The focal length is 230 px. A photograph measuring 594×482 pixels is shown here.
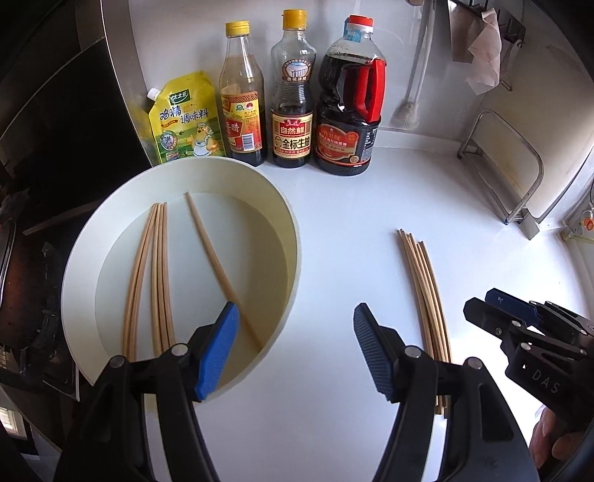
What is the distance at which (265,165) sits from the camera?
1.222 ft

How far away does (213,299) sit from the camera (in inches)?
8.63

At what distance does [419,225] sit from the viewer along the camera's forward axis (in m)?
0.31

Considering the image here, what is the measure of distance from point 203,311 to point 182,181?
0.18m

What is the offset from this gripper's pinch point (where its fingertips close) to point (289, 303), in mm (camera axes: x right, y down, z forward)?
(-5, 5, 31)

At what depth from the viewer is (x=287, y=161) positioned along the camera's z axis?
35.4 cm

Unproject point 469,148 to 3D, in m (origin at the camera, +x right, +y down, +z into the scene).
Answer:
(0.437, -0.254, 0.409)

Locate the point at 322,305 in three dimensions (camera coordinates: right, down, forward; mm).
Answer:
(29, 63, 244)

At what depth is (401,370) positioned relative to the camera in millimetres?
68

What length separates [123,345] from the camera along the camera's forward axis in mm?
178

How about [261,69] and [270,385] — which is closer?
[270,385]

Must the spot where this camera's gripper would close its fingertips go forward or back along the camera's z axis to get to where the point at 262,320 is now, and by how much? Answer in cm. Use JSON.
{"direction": "forward", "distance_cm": 7.9}

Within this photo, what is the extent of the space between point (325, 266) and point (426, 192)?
9.61 inches

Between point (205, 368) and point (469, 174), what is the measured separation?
593 mm

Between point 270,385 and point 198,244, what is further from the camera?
point 198,244

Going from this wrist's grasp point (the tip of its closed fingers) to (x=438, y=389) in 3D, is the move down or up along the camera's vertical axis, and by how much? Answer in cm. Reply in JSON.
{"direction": "down", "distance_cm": 1.7}

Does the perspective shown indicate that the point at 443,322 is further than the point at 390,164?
No

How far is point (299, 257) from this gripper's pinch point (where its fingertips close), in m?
0.06

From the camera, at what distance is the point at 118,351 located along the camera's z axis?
0.579 feet

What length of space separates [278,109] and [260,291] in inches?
9.98

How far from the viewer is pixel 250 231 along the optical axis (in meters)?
0.27

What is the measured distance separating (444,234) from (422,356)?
304mm

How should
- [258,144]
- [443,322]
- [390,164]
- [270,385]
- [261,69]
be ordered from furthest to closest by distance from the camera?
[390,164], [258,144], [261,69], [443,322], [270,385]

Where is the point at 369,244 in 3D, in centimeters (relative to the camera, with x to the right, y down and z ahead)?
(9.6, -0.6, 28.9)

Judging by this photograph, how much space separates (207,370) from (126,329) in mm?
201

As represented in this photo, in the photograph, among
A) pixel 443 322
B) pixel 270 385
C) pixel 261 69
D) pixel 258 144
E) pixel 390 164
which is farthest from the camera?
pixel 390 164

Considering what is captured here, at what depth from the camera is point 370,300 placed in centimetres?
24.8
